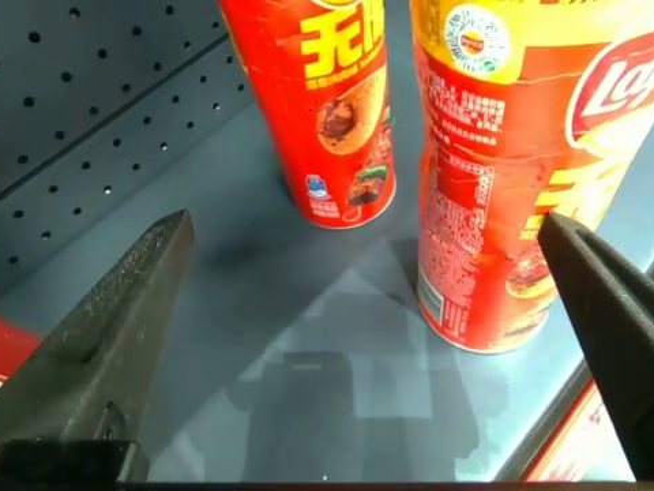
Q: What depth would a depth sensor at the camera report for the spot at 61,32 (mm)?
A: 238 mm
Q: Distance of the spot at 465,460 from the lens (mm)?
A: 197 mm
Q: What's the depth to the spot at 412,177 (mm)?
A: 292 mm
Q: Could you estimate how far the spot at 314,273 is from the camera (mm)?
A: 263 mm
